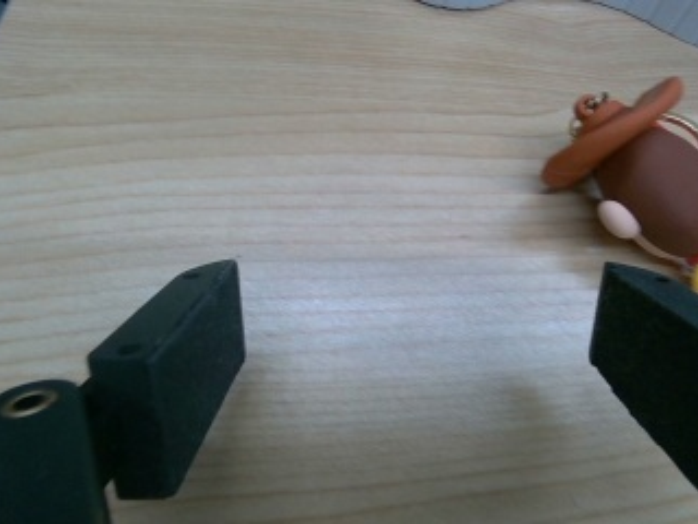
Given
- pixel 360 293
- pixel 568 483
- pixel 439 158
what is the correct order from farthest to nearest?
1. pixel 439 158
2. pixel 360 293
3. pixel 568 483

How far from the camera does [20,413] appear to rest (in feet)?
0.19

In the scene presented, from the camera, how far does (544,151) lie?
146 mm

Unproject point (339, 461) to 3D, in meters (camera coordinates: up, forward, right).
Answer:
(-0.042, 0.099, -0.002)

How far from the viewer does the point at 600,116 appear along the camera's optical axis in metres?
0.12

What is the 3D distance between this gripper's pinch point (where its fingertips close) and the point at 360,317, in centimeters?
1.5

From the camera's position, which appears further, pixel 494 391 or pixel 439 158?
pixel 439 158

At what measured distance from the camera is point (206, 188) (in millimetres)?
132

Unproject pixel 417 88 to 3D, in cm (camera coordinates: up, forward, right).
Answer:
(5.8, 15.7, 2.3)

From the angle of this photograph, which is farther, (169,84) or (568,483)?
(169,84)

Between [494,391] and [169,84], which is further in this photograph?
[169,84]

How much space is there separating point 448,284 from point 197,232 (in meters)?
0.07

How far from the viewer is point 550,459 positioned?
0.330 ft

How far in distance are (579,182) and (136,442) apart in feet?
0.44

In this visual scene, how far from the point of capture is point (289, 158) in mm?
139

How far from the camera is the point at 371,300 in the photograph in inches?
4.64

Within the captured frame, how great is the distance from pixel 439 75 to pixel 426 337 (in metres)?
0.10

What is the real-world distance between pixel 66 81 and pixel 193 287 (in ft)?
0.36

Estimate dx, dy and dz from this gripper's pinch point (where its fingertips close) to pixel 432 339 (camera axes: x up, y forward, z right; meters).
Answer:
(-0.012, 0.002, 0.004)

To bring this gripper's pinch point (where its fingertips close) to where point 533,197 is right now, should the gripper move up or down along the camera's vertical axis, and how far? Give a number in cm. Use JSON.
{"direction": "up", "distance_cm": 2.5}

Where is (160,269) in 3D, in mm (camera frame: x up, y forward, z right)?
(-2, 119, -46)

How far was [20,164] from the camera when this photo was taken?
0.435 feet

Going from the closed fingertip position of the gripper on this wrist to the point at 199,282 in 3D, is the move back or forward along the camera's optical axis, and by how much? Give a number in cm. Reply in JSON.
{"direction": "back", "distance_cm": 3.0}

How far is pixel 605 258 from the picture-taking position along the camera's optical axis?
0.417 ft

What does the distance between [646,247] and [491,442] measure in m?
0.07

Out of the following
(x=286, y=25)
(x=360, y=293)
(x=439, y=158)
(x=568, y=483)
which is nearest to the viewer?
(x=568, y=483)

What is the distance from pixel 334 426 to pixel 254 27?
13.9 centimetres
